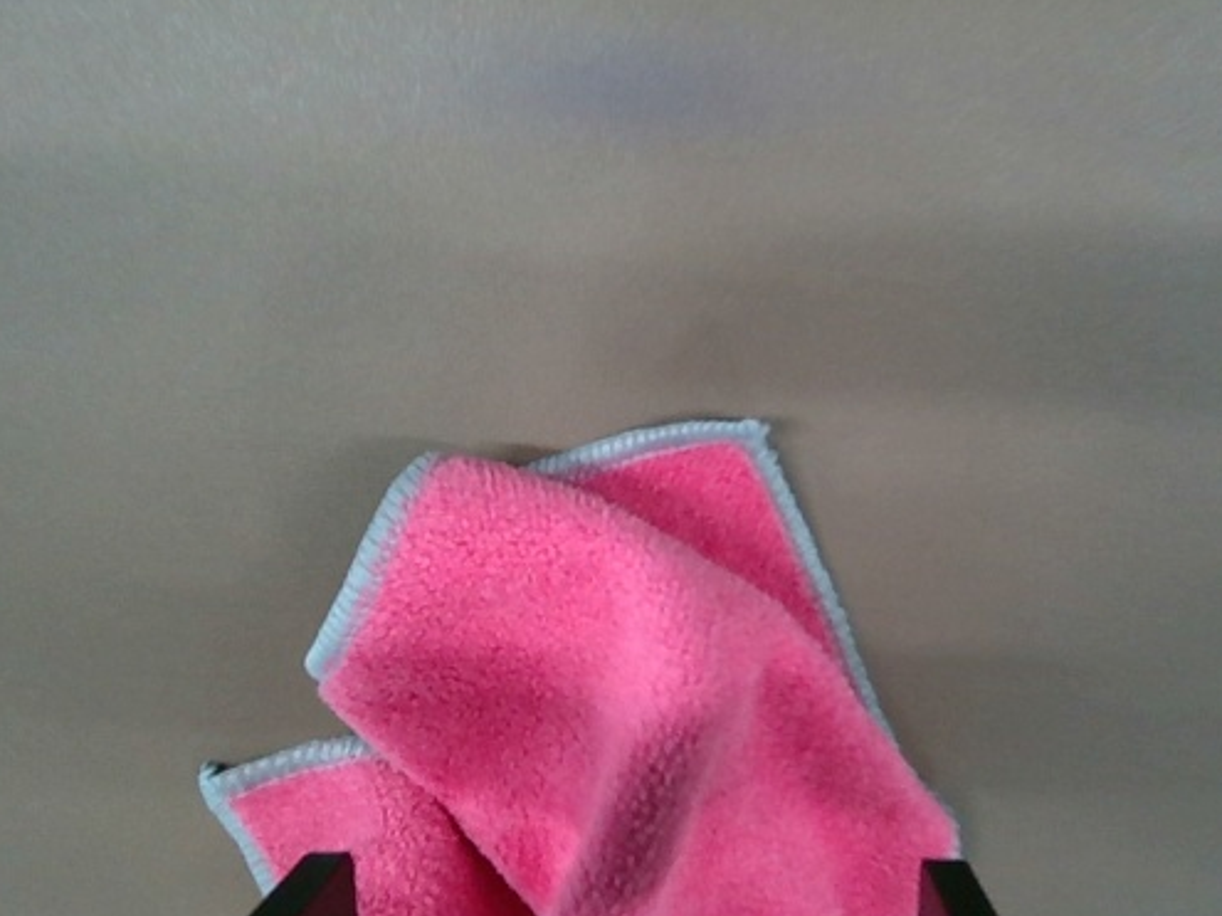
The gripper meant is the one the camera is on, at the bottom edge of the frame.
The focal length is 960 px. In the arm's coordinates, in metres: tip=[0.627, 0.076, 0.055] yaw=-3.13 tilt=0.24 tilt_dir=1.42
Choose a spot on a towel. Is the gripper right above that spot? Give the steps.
Towel: at (635, 818)
Where the gripper would land: (653, 827)
Gap right in the image ≈ -0.003 m
Gap up in the image ≈ 0.001 m
Image right, in the arm's axes = (cos(yaw), sin(yaw)) = (cos(-3.13), sin(-3.13)) = (-1.000, -0.012)
Image up, in the arm's axes = (-sin(yaw), cos(yaw)) = (0.012, -1.000)
Move = gap right × image right + gap up × image up = -0.003 × (-1.000, -0.012) + 0.001 × (0.012, -1.000) = (0.003, -0.001) m
New position = tip + move = (0.627, 0.076) + (0.003, -0.001) = (0.630, 0.075) m
Length of the move = √(0.003² + (-0.001)²) = 0.003 m
Lined up (within 0.02 m)? 0.003 < 0.02, so yes
